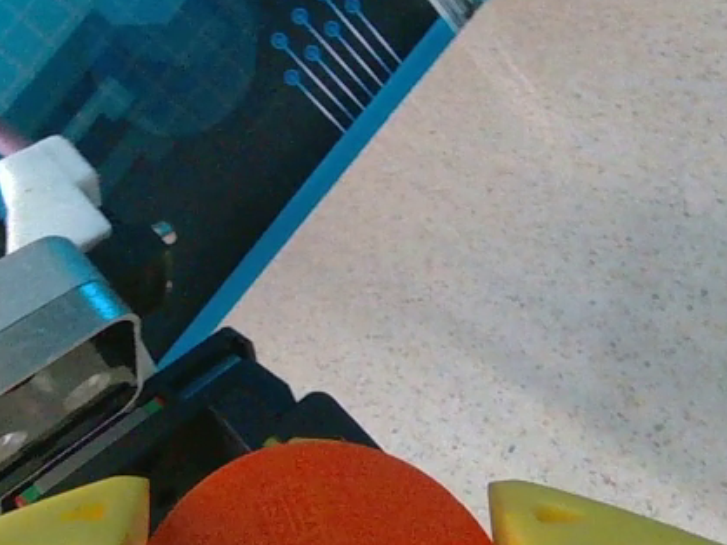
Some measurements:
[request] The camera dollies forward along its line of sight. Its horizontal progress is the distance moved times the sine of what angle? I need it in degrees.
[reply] 56
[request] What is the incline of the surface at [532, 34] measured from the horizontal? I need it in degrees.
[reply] 0
